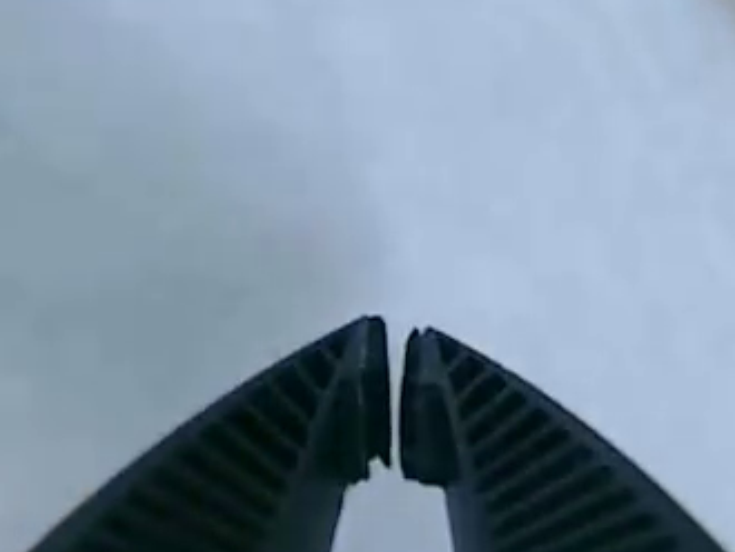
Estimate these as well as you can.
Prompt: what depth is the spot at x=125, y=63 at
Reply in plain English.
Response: Somewhere near 0.135 metres.

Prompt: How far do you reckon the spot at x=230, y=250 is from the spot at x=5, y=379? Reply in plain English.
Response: That's roughly 0.042 metres.

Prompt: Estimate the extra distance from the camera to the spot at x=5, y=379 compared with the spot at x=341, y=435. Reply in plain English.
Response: Around 0.042 metres, I think.

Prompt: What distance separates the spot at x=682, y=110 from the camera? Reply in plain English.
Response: About 0.127 metres.

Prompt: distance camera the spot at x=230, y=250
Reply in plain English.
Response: Somewhere near 0.145 metres.

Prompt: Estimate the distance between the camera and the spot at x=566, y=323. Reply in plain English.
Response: Around 0.142 metres.

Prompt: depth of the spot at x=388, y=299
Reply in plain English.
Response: 0.144 metres.

